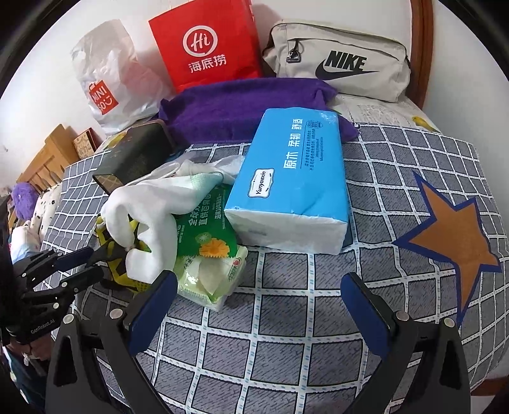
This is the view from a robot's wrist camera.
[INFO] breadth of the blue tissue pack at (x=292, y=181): 8 cm
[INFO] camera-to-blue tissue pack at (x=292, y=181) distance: 14 cm
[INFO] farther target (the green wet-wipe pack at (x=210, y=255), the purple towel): the purple towel
